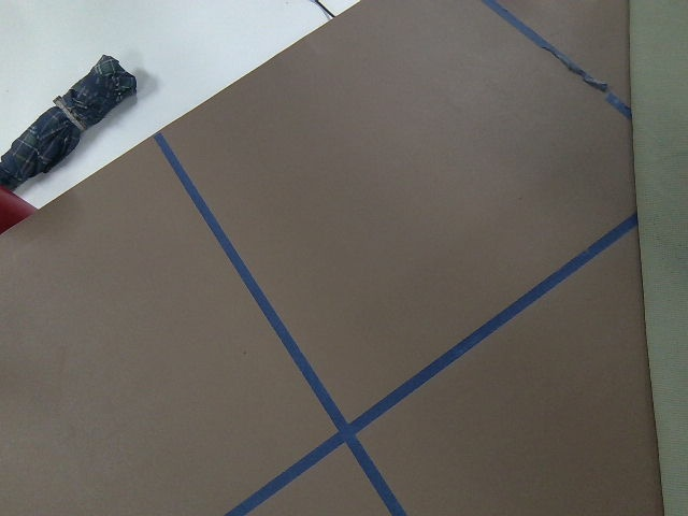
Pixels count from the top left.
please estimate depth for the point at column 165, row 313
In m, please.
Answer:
It's 0.492 metres away.
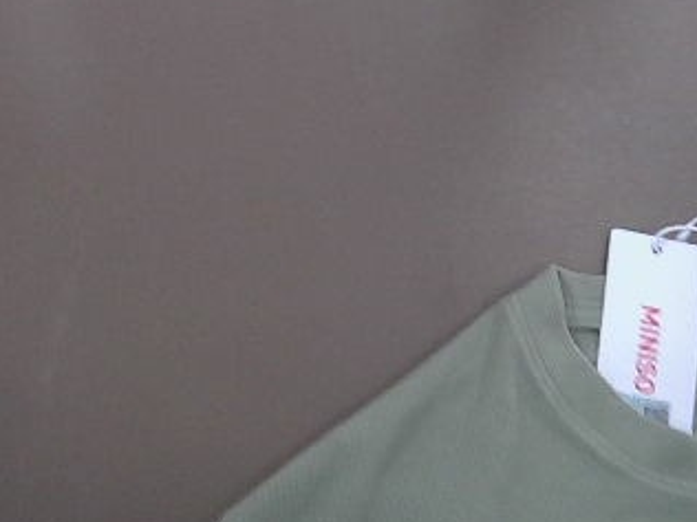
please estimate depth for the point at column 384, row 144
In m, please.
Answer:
It's 0.440 metres away.
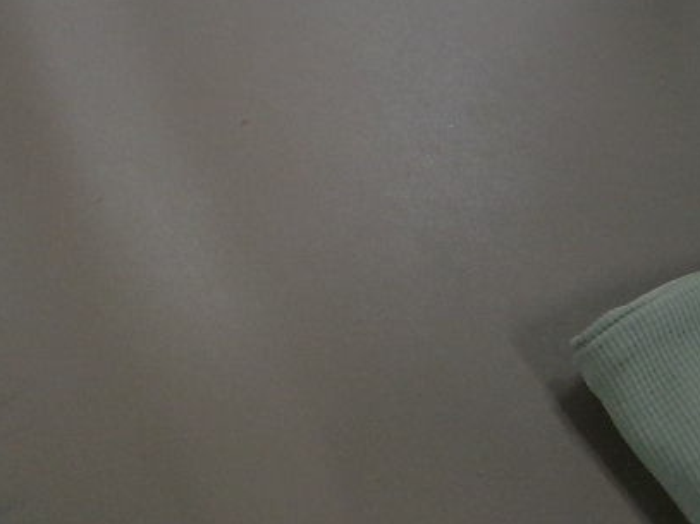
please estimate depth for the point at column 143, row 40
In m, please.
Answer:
It's 0.325 metres away.
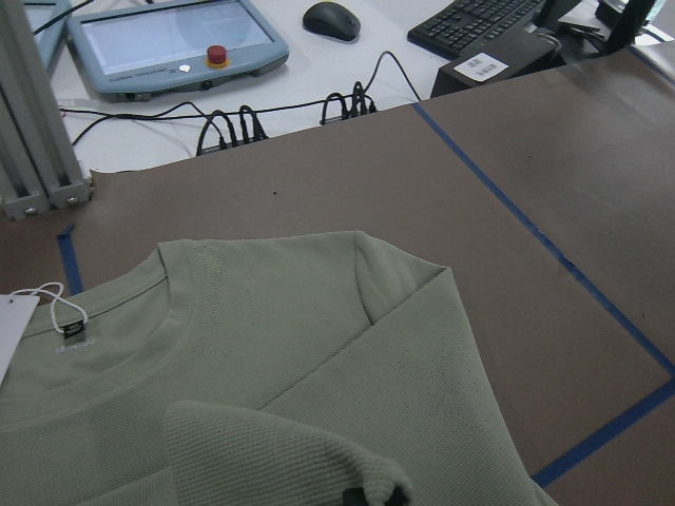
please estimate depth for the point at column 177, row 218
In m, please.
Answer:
It's 0.443 metres away.
